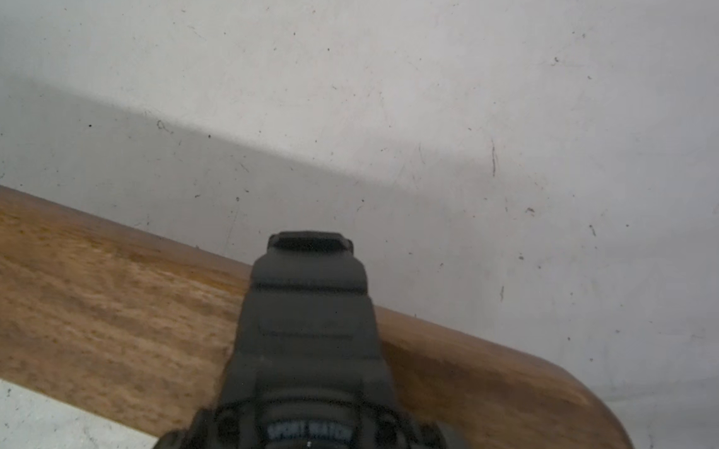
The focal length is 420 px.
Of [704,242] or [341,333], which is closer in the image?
[341,333]

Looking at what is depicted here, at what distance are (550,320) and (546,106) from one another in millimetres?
93

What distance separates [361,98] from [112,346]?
151 millimetres

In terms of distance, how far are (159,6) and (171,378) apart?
0.615ft

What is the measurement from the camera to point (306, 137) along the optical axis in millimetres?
204

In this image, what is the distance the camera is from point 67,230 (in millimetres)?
109

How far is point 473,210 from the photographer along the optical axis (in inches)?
8.03

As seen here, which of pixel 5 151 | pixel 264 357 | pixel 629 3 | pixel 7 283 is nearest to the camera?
pixel 264 357

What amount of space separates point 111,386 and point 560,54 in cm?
23.2

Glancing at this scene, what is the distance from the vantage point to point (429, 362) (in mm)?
110

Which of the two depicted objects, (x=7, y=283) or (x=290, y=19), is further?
(x=290, y=19)

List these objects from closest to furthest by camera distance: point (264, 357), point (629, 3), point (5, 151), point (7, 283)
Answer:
point (264, 357), point (7, 283), point (5, 151), point (629, 3)

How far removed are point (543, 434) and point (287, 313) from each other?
69mm

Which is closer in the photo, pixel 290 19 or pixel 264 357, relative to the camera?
pixel 264 357

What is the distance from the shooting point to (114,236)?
11.2 centimetres

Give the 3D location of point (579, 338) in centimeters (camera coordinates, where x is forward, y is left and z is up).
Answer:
(19.8, -9.3, -4.6)

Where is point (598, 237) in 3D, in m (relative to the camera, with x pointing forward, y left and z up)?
(0.206, -0.105, -0.005)

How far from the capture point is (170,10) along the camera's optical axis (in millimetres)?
211

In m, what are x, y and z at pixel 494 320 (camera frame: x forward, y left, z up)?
(0.196, -0.057, -0.039)

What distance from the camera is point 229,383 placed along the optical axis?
0.261 feet

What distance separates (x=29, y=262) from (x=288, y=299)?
0.077 m

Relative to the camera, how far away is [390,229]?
0.655 ft

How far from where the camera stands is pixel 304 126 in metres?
0.205
